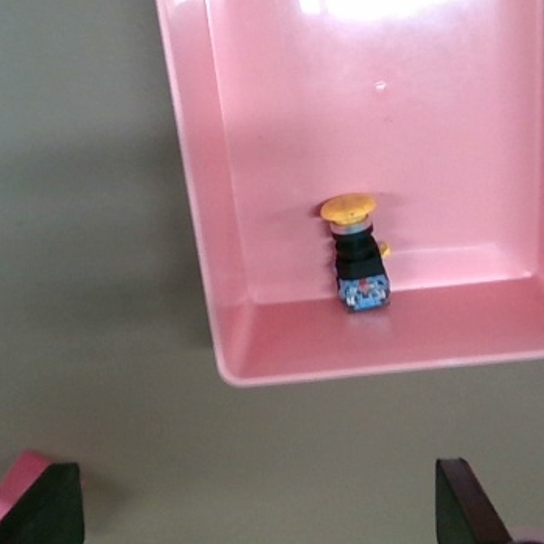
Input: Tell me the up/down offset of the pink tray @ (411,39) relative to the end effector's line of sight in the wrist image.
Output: Move 17.2 centimeters up.
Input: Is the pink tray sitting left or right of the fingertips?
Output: Hmm, right.
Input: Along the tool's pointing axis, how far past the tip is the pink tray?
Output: Approximately 25.4 centimeters.
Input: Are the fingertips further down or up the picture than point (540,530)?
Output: In the picture, the fingertips appear further up.
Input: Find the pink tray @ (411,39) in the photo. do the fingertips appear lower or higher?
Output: In the photo, the fingertips appear lower than the pink tray @ (411,39).
